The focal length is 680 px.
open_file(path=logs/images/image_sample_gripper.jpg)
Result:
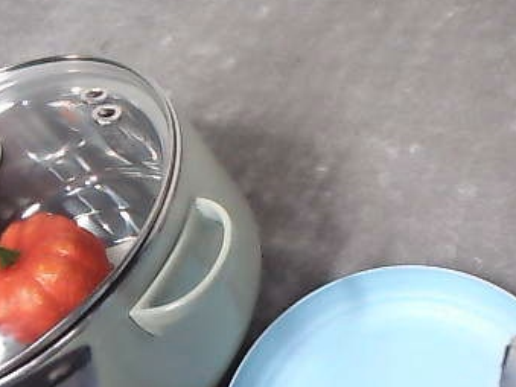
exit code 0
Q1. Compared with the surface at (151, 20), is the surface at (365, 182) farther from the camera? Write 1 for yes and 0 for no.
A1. 0

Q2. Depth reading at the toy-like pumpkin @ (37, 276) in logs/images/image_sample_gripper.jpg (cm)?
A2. 39.1 cm

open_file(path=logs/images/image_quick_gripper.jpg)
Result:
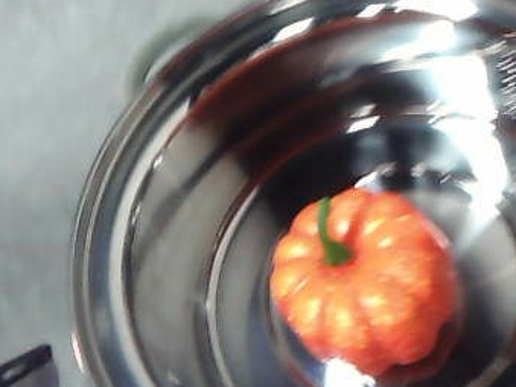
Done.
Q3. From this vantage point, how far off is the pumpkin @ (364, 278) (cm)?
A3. 26.9 cm

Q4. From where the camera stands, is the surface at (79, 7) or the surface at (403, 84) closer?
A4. the surface at (403, 84)

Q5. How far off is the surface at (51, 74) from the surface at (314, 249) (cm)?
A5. 36.5 cm

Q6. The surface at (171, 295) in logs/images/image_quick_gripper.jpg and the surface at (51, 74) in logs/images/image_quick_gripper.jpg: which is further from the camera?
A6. the surface at (51, 74) in logs/images/image_quick_gripper.jpg

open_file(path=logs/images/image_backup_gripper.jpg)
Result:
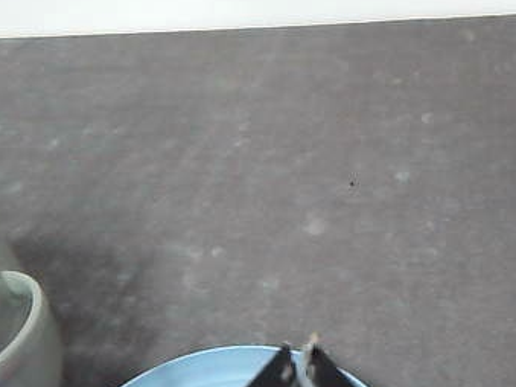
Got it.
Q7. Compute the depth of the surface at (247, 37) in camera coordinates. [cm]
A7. 78.4 cm

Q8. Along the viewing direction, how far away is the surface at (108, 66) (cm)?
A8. 77.7 cm

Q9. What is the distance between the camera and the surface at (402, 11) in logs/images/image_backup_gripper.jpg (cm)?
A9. 75.5 cm

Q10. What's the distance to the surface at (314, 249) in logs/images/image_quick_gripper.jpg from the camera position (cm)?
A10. 28.4 cm

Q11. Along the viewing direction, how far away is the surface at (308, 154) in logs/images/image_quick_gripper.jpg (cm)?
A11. 36.4 cm

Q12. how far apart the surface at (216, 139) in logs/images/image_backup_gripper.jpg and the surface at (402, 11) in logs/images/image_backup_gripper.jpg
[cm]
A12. 27.7 cm

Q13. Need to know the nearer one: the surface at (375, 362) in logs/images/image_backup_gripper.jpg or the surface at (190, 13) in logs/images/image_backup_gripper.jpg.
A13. the surface at (375, 362) in logs/images/image_backup_gripper.jpg

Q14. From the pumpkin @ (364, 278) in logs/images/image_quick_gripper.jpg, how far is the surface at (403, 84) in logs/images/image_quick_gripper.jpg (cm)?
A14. 10.9 cm

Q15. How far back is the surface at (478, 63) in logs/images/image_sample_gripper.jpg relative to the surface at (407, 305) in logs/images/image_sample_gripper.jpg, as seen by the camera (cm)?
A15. 10.8 cm

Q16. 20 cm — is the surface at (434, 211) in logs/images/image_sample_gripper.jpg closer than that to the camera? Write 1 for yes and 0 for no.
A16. 0

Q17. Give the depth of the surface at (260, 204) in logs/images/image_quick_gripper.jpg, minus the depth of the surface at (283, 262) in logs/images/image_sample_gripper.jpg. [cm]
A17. -10.5 cm

